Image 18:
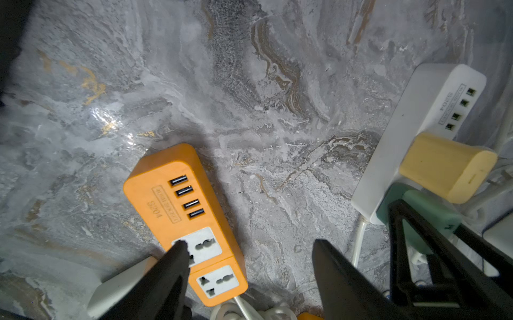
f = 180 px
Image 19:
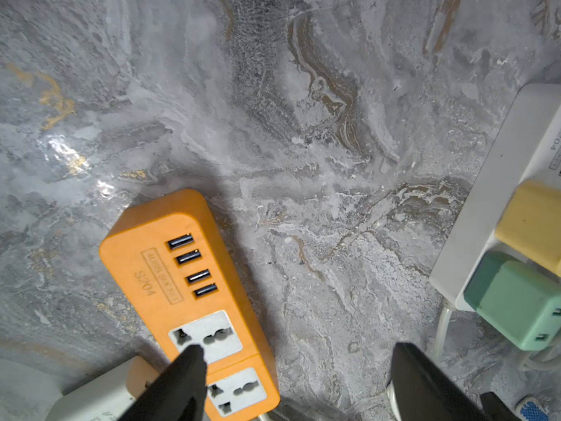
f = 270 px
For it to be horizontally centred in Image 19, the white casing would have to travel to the right.
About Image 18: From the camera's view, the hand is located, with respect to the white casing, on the left.
